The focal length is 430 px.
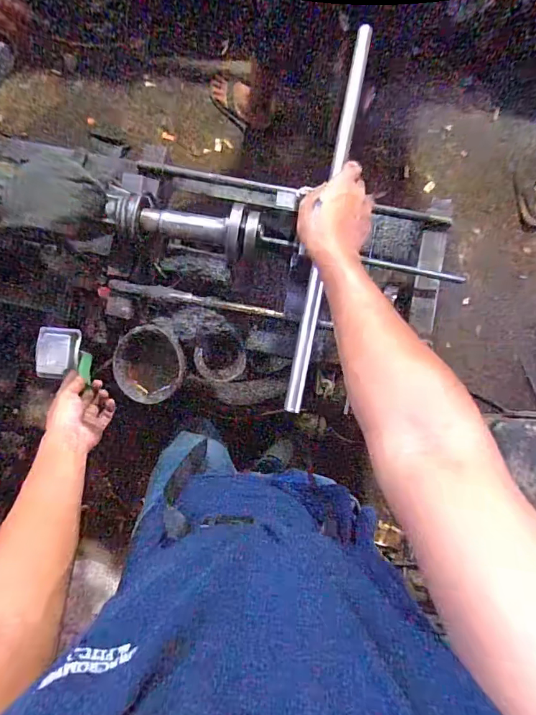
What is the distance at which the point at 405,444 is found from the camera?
0.295 m

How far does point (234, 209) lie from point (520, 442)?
2.750 feet

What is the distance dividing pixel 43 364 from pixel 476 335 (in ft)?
4.165

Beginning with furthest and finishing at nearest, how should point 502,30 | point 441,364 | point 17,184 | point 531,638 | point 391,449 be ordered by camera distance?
point 502,30
point 17,184
point 441,364
point 391,449
point 531,638

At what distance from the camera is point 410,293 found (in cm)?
70.5

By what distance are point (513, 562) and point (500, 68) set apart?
1.628 metres

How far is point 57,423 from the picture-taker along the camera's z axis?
535 mm

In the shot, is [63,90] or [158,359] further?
[63,90]

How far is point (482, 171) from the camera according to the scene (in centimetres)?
137.2

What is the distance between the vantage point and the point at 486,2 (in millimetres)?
1274

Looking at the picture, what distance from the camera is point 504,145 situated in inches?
53.38

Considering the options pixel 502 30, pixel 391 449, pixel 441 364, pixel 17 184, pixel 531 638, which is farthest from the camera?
pixel 502 30

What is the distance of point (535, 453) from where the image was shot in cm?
99.2

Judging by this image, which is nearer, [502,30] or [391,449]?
[391,449]

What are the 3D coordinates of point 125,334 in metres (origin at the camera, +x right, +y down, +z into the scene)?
(-0.230, -0.038, 0.695)

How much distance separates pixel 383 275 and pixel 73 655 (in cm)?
67.7

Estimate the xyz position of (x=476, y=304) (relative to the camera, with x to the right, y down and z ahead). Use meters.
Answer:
(0.687, -0.173, 1.412)

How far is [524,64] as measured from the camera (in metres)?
1.325

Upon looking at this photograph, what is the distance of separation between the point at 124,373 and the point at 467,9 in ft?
4.849

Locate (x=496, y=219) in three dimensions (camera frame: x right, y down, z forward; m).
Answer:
(0.733, -0.442, 1.376)

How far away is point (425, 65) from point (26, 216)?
132.4 centimetres

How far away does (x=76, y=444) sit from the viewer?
53.1 centimetres

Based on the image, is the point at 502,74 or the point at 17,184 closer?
the point at 17,184
